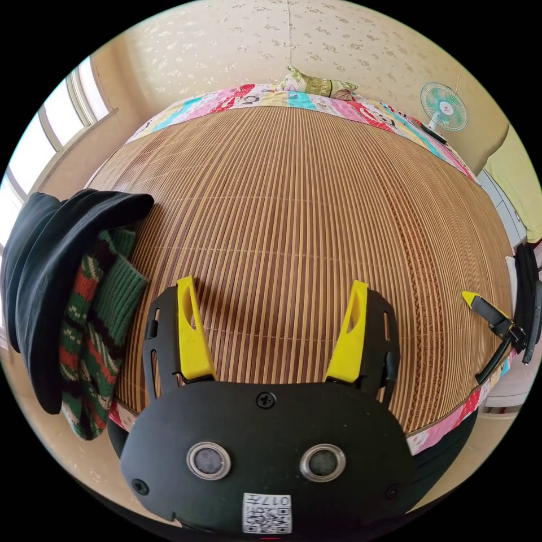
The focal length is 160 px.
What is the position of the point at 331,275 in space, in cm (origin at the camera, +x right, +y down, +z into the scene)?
(7.1, -0.1, 18.5)

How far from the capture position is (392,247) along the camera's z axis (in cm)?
19.8

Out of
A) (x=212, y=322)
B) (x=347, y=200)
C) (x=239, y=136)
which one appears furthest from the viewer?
(x=239, y=136)

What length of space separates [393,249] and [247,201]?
233 millimetres

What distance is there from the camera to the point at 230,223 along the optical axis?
0.694ft

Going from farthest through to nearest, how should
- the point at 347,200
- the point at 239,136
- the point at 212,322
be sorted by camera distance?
the point at 239,136, the point at 347,200, the point at 212,322

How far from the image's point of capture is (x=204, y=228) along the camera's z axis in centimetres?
21.1

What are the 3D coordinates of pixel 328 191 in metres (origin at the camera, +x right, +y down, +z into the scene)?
(0.093, -0.140, 0.231)

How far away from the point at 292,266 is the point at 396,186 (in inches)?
12.11

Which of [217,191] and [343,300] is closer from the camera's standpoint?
[343,300]

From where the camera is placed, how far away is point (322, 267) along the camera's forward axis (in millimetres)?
188

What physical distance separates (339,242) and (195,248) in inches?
7.70

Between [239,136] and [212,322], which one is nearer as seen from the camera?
[212,322]

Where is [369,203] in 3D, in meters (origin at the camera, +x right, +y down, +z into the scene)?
(0.166, -0.124, 0.226)

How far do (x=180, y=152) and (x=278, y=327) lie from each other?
47.2 cm

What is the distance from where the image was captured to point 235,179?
243mm

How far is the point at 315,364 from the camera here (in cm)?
15.3

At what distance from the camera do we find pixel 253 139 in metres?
0.29

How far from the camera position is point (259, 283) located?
18.3 cm

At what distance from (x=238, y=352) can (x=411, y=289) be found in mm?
245

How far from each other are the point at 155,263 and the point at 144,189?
0.22m

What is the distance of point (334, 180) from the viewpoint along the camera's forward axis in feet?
0.80

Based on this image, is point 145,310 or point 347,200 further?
point 347,200
